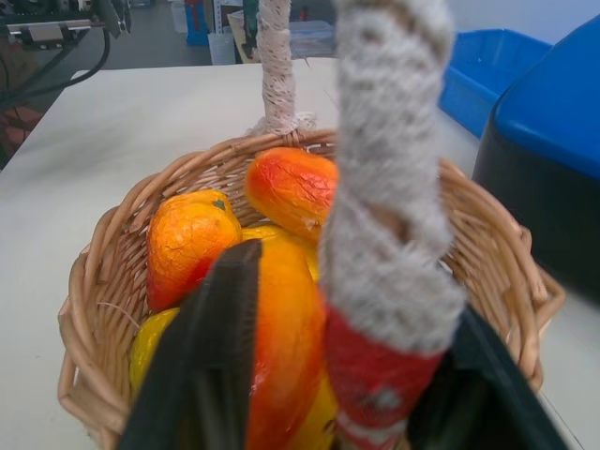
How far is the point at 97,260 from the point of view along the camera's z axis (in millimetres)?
166

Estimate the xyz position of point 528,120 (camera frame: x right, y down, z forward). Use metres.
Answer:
(0.161, -0.071, 0.251)

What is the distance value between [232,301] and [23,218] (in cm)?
34.8

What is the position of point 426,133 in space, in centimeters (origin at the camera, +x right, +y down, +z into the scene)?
(2.3, -1.6, 6.5)

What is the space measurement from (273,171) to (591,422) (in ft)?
0.73

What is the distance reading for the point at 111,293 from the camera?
0.18 metres

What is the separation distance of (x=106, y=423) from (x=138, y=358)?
2.2cm

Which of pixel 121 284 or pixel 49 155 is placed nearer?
pixel 121 284

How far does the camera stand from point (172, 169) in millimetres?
203

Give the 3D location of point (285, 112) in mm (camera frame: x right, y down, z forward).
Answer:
(-5, -67, 223)

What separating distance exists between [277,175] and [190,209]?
0.160ft

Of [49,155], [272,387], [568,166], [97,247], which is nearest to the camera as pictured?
[272,387]

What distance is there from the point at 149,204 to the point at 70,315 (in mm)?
70

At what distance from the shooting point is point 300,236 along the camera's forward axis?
19.7cm

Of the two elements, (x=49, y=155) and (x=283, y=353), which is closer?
(x=283, y=353)

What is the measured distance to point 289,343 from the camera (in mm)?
129

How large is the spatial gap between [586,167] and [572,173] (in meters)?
0.01

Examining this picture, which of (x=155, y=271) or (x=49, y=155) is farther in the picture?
(x=49, y=155)

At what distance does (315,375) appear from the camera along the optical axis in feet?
0.42

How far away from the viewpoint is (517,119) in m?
0.26

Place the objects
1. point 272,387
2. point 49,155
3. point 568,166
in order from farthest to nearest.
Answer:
point 49,155
point 568,166
point 272,387

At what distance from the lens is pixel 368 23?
6.3 centimetres

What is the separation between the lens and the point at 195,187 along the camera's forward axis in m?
0.22
